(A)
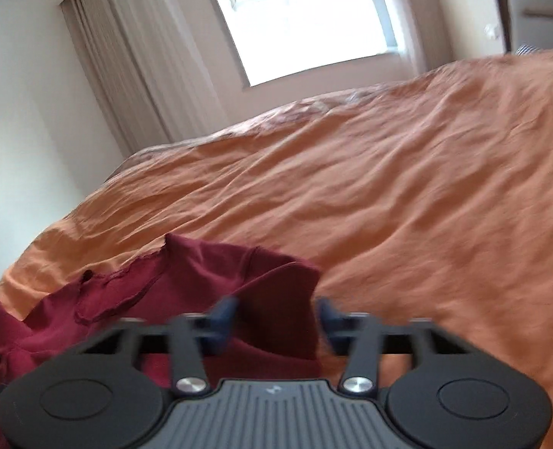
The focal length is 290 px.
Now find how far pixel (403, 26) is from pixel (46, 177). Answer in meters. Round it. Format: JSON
{"answer_m": 3.0}

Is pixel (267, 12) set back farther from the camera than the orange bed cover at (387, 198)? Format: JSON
{"answer": true}

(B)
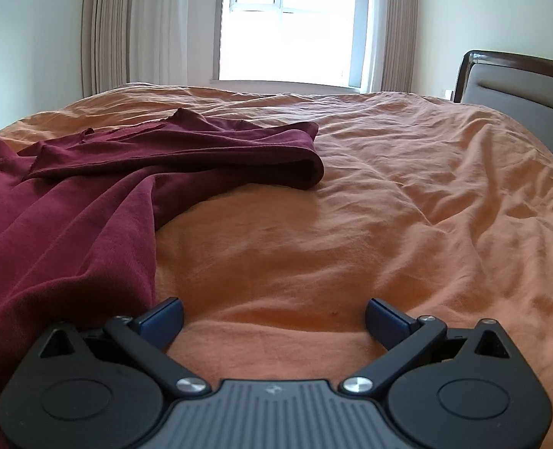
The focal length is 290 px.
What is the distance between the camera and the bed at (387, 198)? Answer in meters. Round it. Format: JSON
{"answer_m": 0.2}

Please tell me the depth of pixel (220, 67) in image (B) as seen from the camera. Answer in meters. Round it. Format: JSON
{"answer_m": 2.4}

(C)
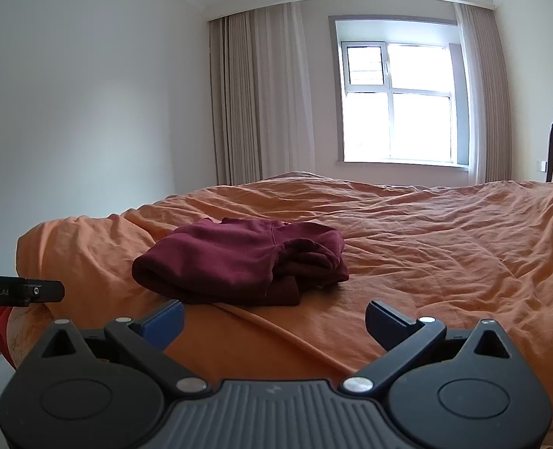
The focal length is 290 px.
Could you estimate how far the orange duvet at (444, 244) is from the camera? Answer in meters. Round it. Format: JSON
{"answer_m": 0.5}

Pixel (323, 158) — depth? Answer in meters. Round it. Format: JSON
{"answer_m": 2.9}

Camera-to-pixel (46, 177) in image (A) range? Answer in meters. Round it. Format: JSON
{"answer_m": 1.6}

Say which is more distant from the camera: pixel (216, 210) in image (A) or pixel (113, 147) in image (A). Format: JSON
{"answer": "pixel (113, 147) in image (A)"}

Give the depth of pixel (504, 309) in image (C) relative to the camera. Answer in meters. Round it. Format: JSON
{"answer_m": 0.3}

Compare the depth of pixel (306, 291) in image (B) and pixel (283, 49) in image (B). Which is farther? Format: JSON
{"answer": "pixel (283, 49) in image (B)"}

